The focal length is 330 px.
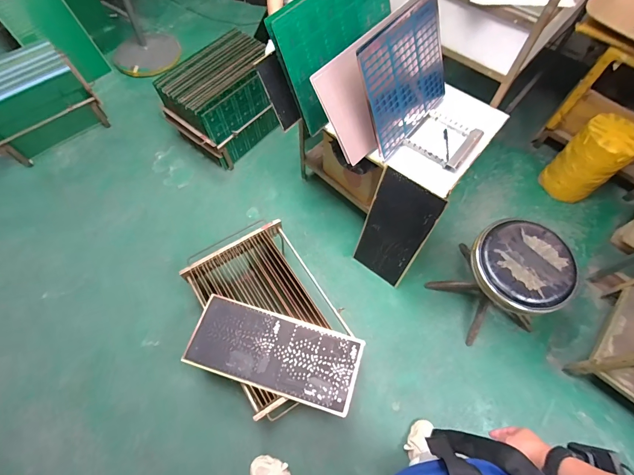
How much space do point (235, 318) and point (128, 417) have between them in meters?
0.52

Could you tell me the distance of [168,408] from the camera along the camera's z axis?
3.770 ft

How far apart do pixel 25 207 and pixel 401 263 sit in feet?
5.67

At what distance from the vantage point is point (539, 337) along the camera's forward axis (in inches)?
49.23

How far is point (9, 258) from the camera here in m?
1.50

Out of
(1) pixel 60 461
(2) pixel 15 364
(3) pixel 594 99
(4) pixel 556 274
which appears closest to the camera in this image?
(4) pixel 556 274

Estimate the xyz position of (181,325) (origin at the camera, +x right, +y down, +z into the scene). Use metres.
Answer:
(-0.514, 0.336, 1.272)

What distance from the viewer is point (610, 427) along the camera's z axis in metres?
1.11

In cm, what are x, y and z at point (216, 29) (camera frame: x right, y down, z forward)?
(-62.0, -128.8, 208.6)

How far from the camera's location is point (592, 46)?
1.54 meters

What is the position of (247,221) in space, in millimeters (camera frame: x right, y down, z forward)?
(-312, -73, 1518)

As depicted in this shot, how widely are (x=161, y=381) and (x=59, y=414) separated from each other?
0.35 meters

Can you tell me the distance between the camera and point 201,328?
3.534 feet

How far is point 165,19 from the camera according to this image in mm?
2136

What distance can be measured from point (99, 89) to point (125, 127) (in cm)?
33.0

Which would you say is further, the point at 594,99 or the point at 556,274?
the point at 594,99

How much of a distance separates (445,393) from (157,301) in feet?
3.74

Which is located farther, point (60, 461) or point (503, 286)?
point (60, 461)

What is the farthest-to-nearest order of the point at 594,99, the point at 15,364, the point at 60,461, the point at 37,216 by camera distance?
the point at 37,216
the point at 594,99
the point at 15,364
the point at 60,461

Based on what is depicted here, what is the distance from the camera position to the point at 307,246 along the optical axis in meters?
1.46

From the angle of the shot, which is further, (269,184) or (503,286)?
(269,184)

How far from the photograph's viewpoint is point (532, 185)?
1.53 m

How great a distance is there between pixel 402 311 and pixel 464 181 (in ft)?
2.33
